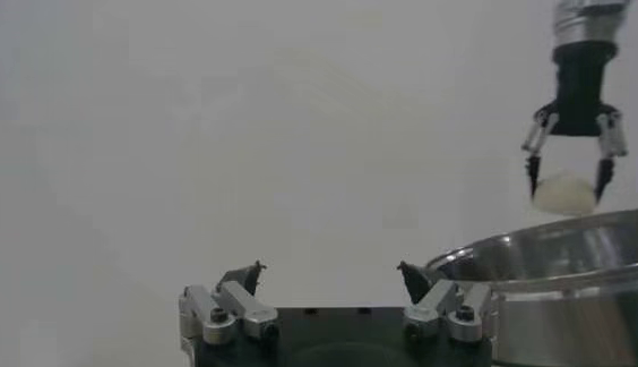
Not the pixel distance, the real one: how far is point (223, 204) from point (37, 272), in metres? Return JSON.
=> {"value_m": 0.335}
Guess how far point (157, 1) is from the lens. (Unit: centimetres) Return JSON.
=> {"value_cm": 60.7}
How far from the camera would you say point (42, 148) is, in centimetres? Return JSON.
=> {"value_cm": 60.6}
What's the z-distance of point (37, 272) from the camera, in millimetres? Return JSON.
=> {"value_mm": 617}
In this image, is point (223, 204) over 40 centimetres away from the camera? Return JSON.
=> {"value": true}
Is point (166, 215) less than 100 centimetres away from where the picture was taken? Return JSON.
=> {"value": true}
